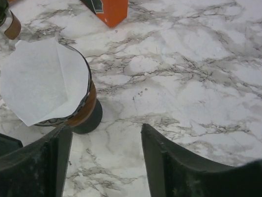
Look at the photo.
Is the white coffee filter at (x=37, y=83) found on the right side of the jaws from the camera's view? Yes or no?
No
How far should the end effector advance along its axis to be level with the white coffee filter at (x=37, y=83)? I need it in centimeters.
Approx. 8.3 cm.
